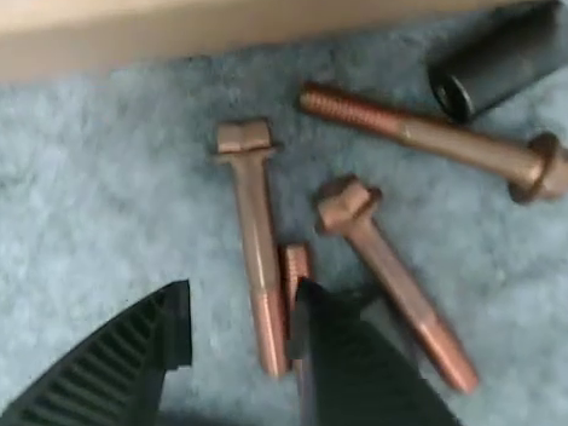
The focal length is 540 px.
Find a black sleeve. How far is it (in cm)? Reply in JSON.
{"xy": [509, 52], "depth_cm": 13.8}
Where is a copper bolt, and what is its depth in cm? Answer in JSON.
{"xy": [255, 242], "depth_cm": 15.2}
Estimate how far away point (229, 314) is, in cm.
16.4
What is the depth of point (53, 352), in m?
0.165
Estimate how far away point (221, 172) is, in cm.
15.8
